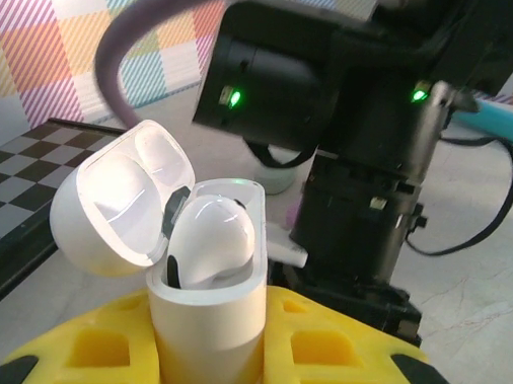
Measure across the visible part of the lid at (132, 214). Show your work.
Actual span ≈ 2.1 cm
Edge pixels: (89, 156), (162, 254)
Span in the image = √((162 − 89)² + (254 − 156)²) = 122 px
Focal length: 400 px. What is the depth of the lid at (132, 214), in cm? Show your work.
Depth = focal length × actual span ÷ span in the image = 400 × 2.1 ÷ 122 = 6.9 cm
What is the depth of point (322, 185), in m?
0.20
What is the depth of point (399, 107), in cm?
18.6
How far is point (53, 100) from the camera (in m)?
0.63
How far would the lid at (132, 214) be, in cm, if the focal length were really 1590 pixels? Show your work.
Depth = focal length × actual span ÷ span in the image = 1590 × 2.1 ÷ 122 = 27.4 cm
